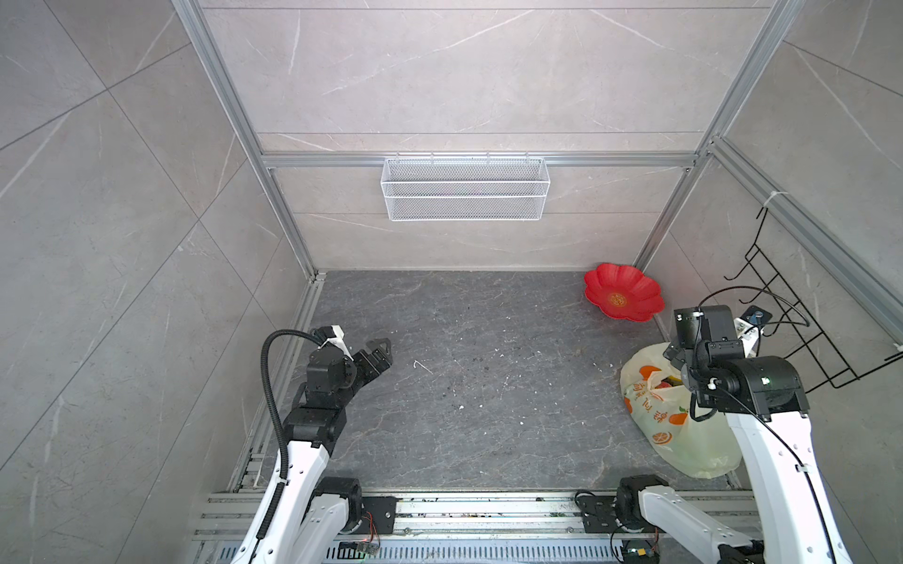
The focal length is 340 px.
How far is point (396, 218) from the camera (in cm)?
97.0
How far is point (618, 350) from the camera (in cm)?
102.9
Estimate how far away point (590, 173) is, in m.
0.989
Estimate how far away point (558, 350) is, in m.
1.026
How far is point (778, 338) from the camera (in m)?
0.724
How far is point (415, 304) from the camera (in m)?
1.137
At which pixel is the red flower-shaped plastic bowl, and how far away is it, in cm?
(621, 292), 116.8 cm
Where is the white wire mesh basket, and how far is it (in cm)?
(486, 193), 95.7 cm
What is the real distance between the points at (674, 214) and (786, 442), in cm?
85.6
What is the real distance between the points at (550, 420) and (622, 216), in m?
0.688
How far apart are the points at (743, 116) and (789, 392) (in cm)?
77.3
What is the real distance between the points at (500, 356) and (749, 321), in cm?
59.9
